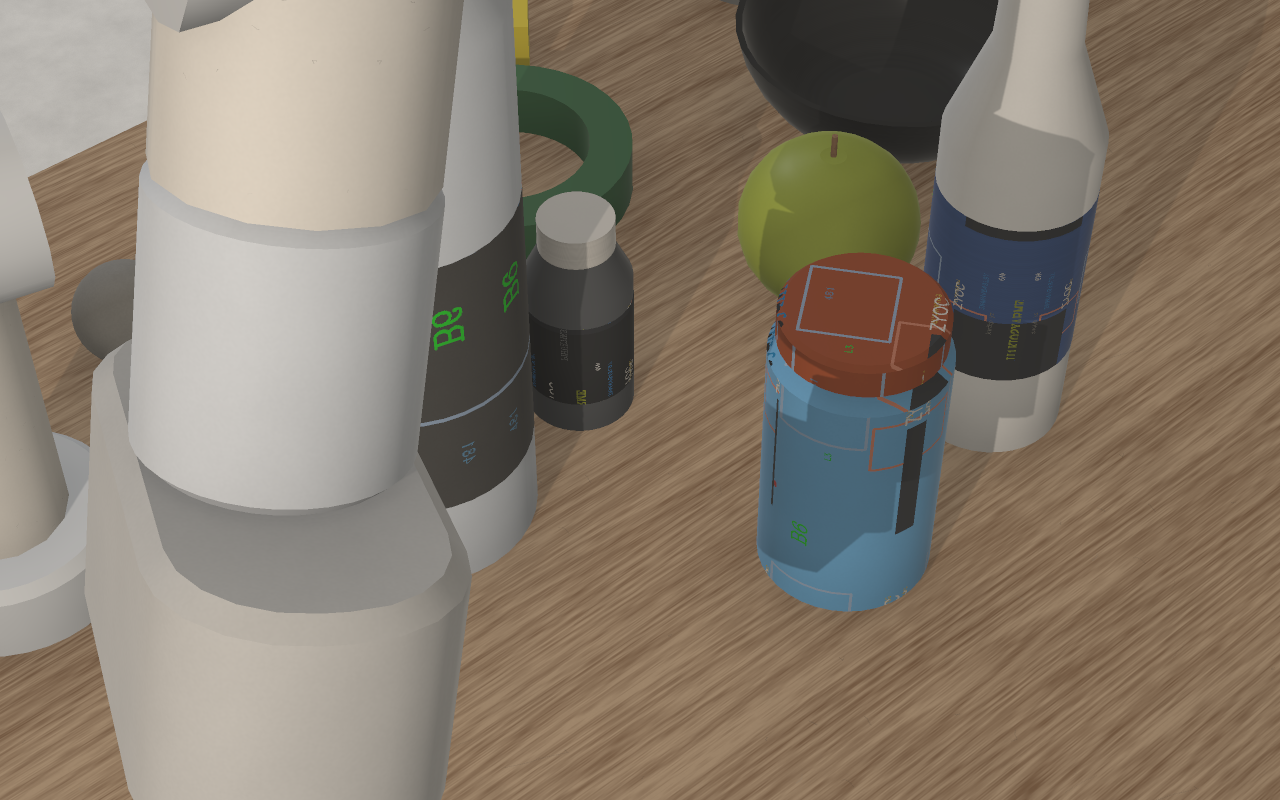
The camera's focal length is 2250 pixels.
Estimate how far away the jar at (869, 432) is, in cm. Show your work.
Physical size ~ 6.3 cm
Edges: (762, 427), (945, 436)
Size in pixels = sqrt((945 - 762)**2 + (436 - 427)**2) = 183 px
Distance from the camera = focal length * physical size / size in pixels = 2250 * 6.3 / 183 = 77.5 cm
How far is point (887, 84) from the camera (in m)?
1.048
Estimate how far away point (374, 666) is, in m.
0.379
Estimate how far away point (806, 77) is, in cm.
104.6
